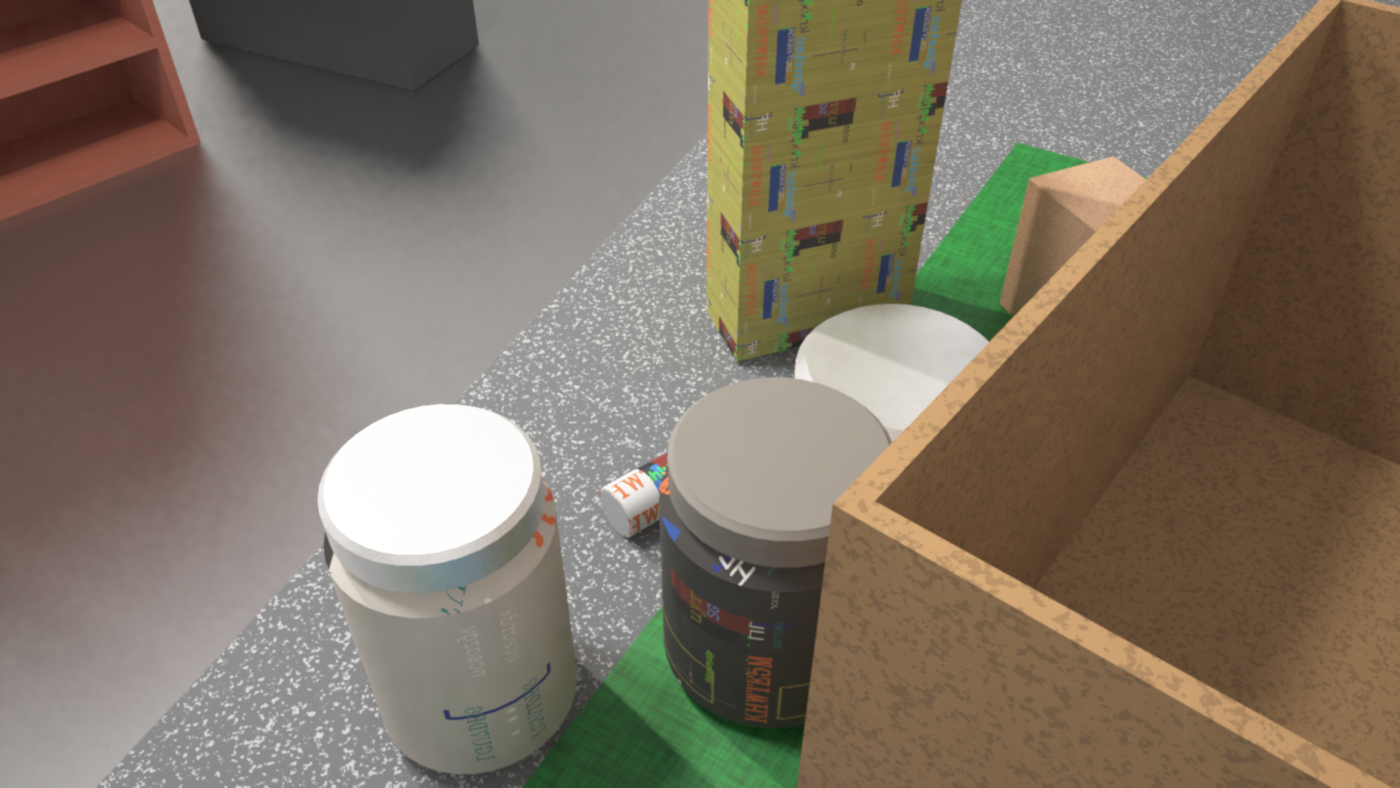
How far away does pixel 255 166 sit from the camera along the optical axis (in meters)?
1.814

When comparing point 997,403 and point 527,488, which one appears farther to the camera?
point 527,488

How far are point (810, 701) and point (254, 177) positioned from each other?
1773 mm

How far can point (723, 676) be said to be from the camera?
33.4 centimetres

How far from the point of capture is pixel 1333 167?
39.4cm

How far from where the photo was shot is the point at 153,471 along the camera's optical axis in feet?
4.259

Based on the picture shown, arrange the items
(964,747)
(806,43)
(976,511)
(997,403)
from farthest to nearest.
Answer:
(806,43) > (976,511) > (997,403) > (964,747)

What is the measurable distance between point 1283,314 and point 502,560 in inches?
12.98

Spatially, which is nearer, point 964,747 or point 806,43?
point 964,747

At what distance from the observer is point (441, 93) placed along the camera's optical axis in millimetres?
2006

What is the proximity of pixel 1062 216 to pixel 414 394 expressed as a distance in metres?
1.077

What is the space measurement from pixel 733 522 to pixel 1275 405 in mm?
287

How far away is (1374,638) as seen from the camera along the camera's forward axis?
1.232ft

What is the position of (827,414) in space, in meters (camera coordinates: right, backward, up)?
(0.038, -0.322, -0.006)

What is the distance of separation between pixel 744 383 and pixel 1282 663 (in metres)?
0.208

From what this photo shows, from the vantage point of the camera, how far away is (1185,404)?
0.463 metres

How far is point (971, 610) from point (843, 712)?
0.057 meters

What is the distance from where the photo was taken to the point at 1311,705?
0.356 metres

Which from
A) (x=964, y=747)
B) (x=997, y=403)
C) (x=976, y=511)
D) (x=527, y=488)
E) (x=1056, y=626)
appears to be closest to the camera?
(x=1056, y=626)

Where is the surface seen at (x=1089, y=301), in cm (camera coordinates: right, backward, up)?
(9.4, -26.4, 2.2)

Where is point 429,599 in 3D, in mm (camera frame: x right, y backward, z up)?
(-70, -281, -53)

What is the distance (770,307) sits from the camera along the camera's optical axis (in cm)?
47.2
